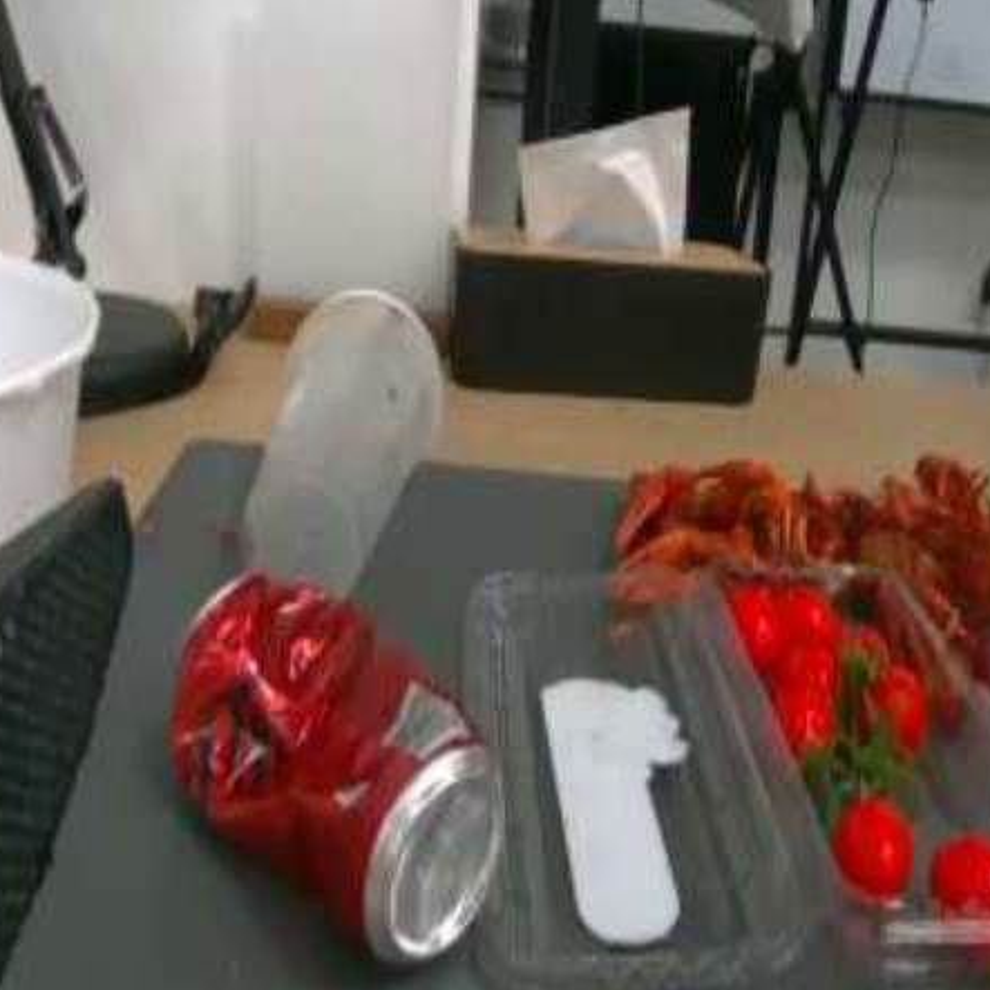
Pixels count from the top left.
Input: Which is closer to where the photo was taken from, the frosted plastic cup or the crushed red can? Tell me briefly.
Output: The crushed red can is nearer.
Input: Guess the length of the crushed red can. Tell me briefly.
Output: 13.5 cm, roughly.
